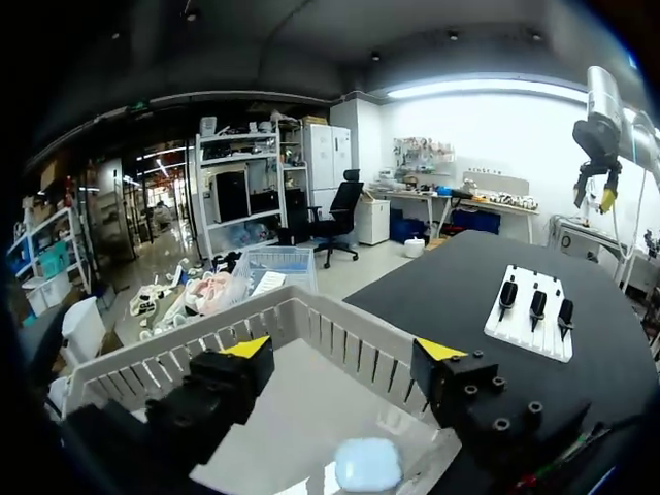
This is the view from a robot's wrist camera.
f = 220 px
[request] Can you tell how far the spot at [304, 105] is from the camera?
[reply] around 351.3 cm
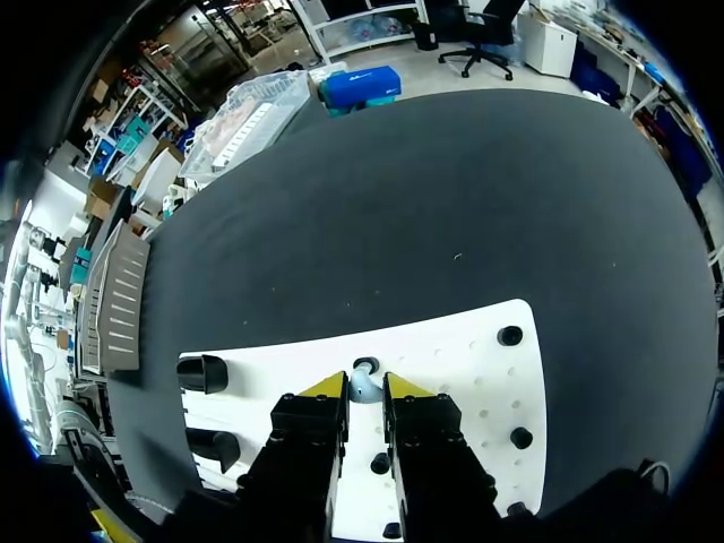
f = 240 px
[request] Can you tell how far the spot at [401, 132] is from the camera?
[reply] around 18.6 cm
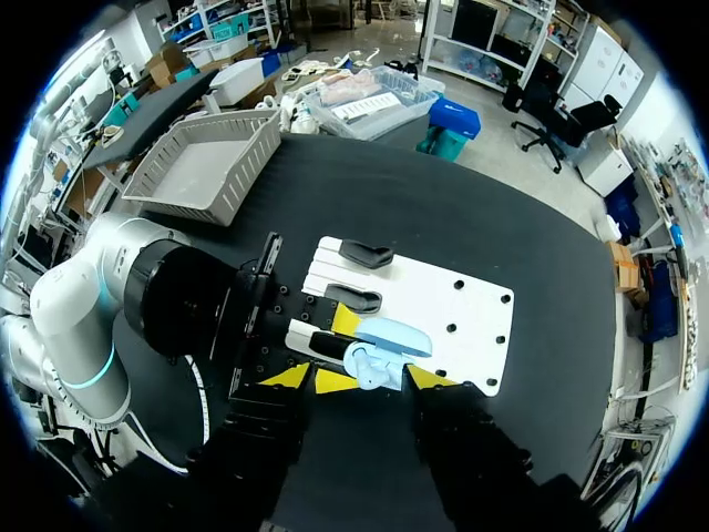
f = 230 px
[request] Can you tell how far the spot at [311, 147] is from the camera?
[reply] around 39.6 cm
